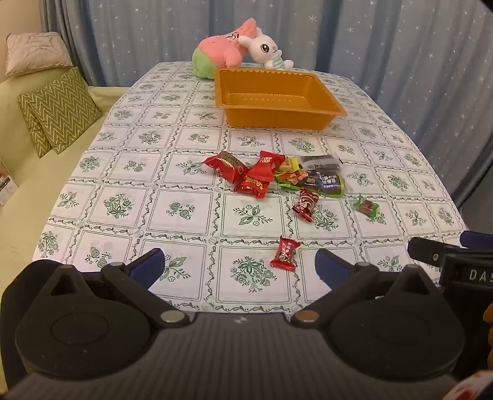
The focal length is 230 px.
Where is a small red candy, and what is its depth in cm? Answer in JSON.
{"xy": [284, 253], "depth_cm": 26.4}
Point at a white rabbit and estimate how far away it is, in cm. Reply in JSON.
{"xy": [268, 49], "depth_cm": 59.1}
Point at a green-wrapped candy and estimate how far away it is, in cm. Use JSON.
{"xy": [366, 206], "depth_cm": 32.5}
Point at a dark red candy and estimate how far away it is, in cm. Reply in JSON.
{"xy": [304, 200], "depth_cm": 32.5}
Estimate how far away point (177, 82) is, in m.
0.621
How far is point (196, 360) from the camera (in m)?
0.044
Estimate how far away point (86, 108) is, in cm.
100.4
